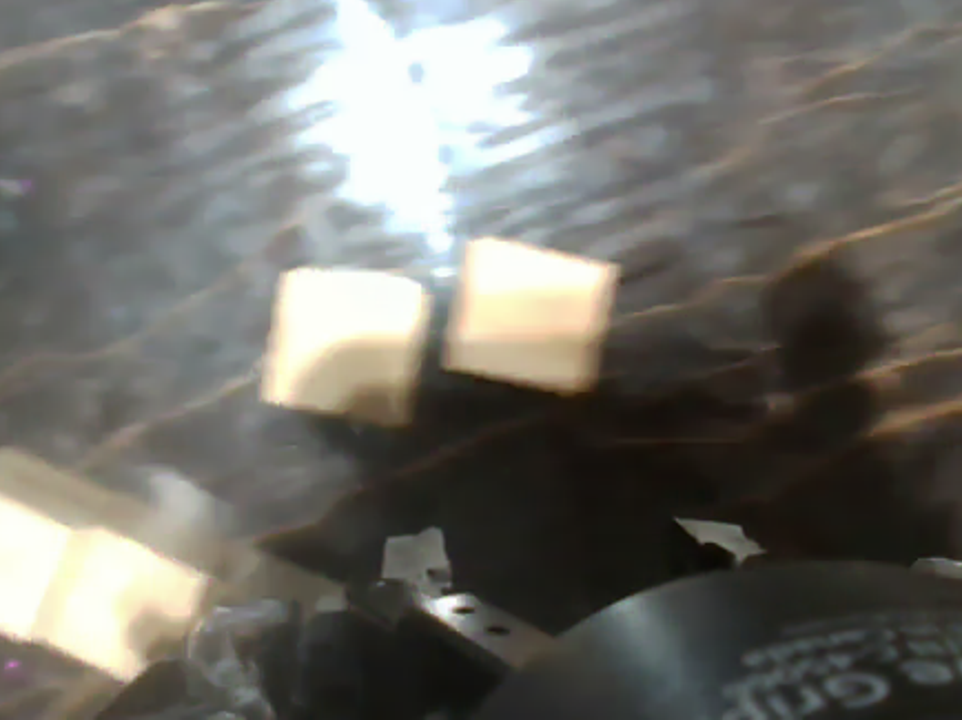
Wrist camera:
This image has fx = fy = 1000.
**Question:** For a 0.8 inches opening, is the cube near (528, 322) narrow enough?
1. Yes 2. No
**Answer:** 2.

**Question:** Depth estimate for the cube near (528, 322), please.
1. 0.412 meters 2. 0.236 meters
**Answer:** 2.

